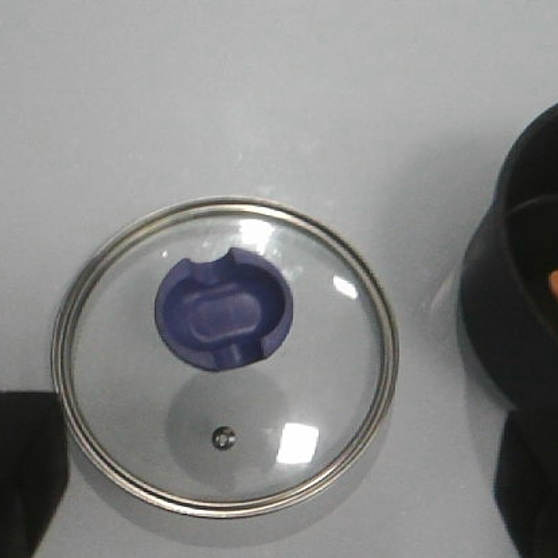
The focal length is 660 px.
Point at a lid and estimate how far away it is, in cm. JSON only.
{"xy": [225, 356], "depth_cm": 28.3}
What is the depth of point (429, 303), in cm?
35.8
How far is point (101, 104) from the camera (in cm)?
40.6
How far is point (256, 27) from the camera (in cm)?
43.9
